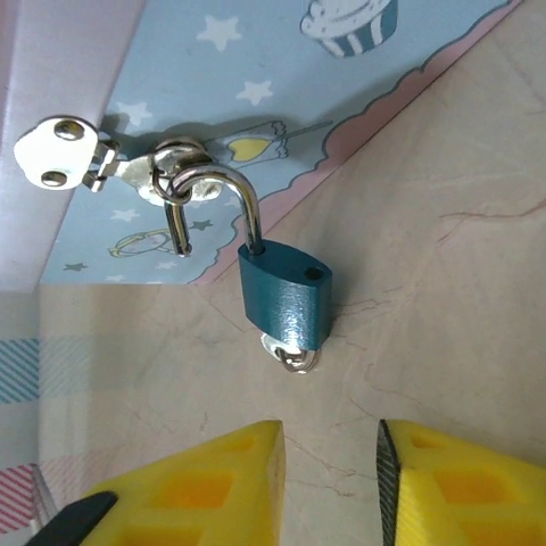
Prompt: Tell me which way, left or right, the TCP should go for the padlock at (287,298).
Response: left

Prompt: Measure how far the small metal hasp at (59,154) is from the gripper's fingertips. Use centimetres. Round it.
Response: approx. 8 cm

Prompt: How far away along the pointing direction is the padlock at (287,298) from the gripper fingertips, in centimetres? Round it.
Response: approx. 3 cm

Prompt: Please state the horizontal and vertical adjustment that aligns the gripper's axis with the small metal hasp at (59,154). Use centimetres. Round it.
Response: left 5 cm; up 6 cm

